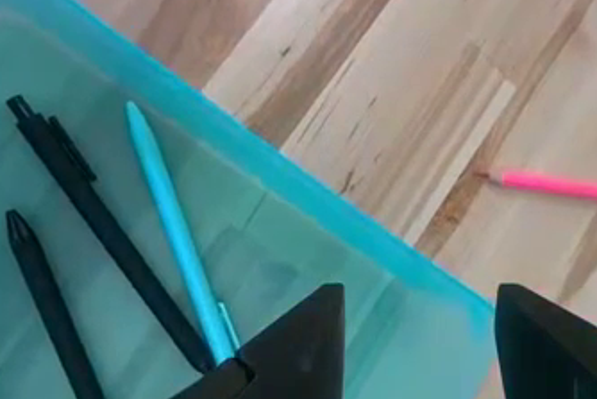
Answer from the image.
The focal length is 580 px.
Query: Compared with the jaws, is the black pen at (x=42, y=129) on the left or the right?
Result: left
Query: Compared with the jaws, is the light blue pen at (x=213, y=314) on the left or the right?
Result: left
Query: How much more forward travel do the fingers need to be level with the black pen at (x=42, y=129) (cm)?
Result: Something like 13.0 cm.
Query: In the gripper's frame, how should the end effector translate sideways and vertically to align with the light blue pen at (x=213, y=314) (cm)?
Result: Move 8.5 cm to the left and 7.7 cm down.
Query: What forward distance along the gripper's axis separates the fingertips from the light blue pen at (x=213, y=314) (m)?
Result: I'd say 0.134 m.
